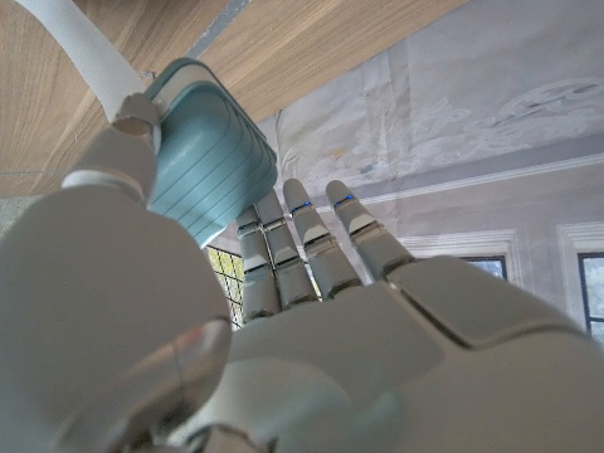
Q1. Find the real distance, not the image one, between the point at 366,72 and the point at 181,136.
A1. 440 mm

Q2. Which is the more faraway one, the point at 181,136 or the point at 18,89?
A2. the point at 18,89

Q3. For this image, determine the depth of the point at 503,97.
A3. 381 mm

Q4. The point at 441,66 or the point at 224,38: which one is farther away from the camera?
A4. the point at 441,66

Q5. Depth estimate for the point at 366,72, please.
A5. 474 mm

